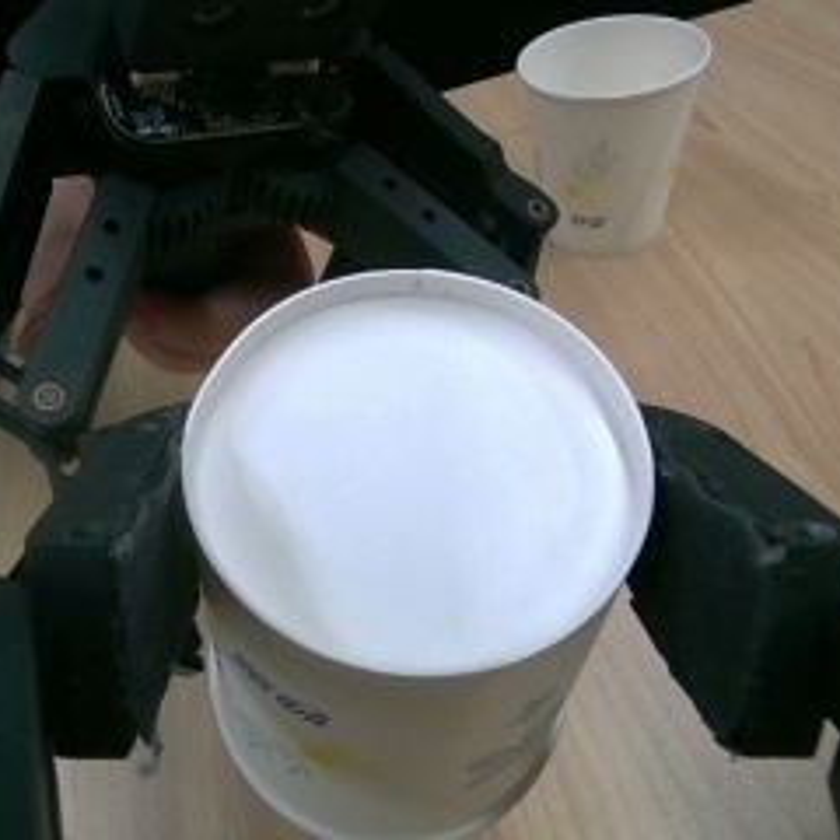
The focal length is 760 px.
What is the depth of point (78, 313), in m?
0.13
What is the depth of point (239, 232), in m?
0.19
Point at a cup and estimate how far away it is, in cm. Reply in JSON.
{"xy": [610, 68], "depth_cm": 33.3}
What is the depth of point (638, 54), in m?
0.32
